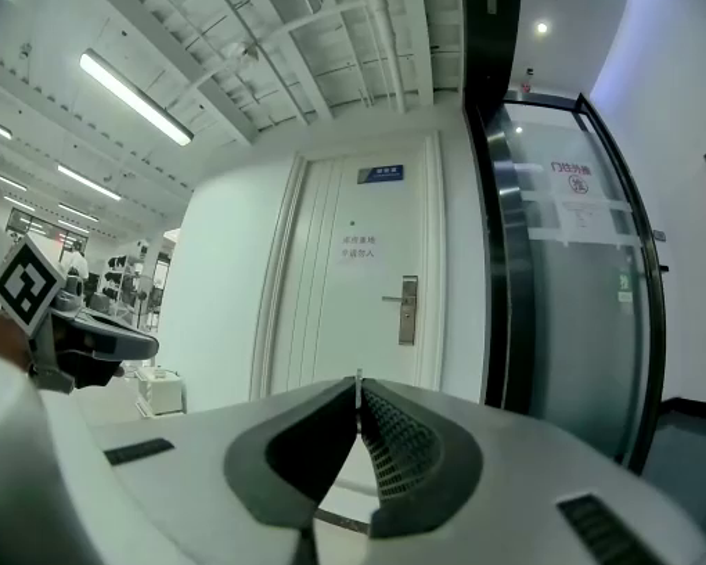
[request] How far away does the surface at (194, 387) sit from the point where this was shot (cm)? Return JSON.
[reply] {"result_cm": 124.8}
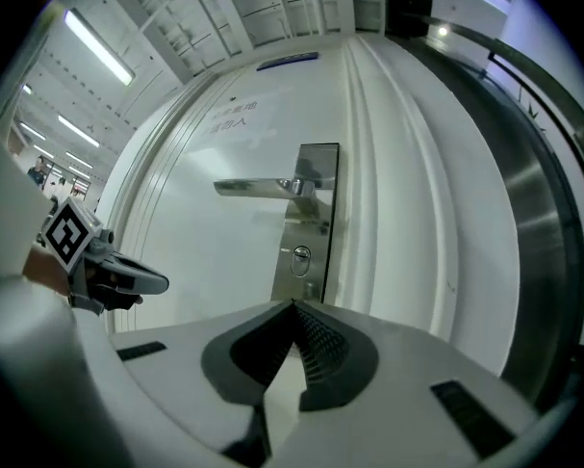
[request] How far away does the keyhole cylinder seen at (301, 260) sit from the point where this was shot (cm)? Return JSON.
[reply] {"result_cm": 19.1}
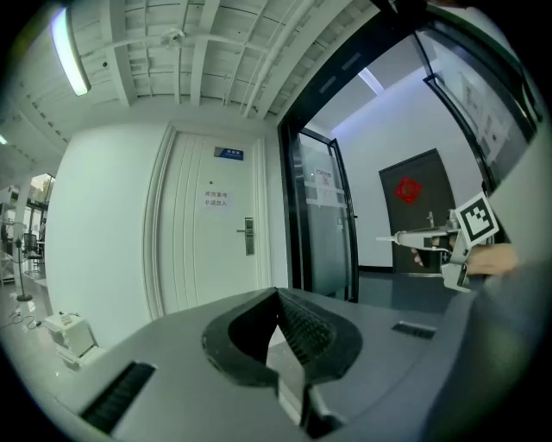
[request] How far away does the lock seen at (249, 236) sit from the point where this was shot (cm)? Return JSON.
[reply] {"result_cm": 115.7}
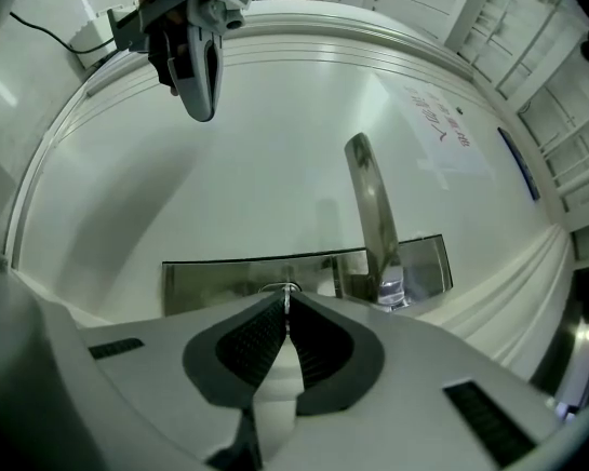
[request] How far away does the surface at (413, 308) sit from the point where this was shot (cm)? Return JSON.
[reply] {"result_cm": 15.6}
